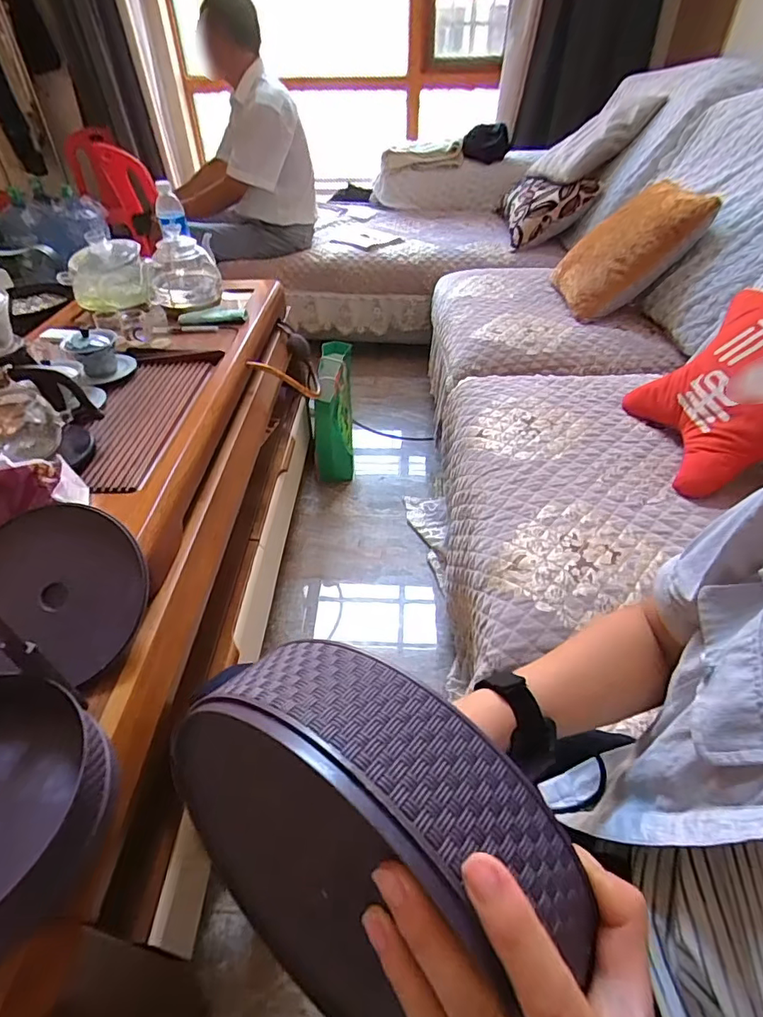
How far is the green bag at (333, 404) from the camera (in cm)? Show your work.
Edge pixels: (330, 341), (334, 483)
True span ≈ 45.0 cm
Span in the image = √((334 - 330)² + (483 - 341)²) = 142 px
Focal length ≈ 490 px
Distance = focal length × true span / span in the image = 490 × 45.0 / 142 = 155.3 cm
